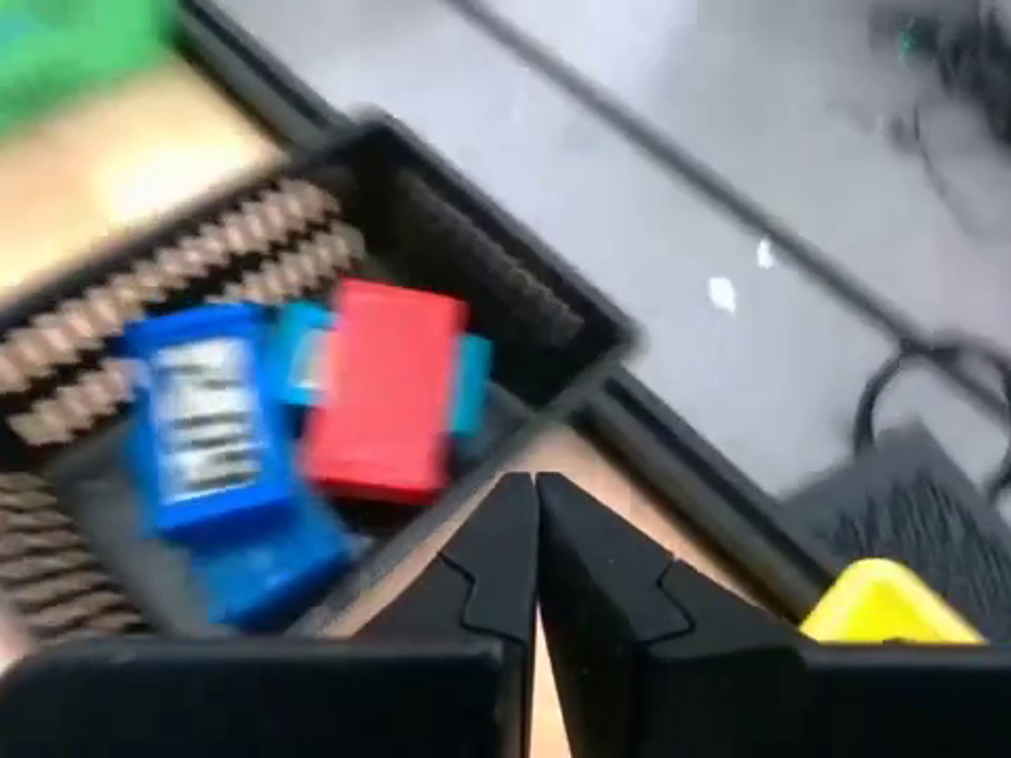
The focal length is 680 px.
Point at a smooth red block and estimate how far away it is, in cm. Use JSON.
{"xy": [373, 453], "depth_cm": 18.2}
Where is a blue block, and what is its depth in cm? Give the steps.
Pixel: (211, 449)
Opposite edges: (188, 309), (226, 538)
Size in pixels = sqrt((226 - 188)**2 + (538 - 309)**2) = 232 px
Physical size ~ 6.4 cm
Distance from the camera = focal length * physical size / size in pixels = 680 * 6.4 / 232 = 18.8 cm
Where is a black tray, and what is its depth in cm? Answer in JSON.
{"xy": [13, 417], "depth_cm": 17.9}
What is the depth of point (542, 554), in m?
0.087
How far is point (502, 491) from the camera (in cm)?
9.8
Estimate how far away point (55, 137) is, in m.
0.256
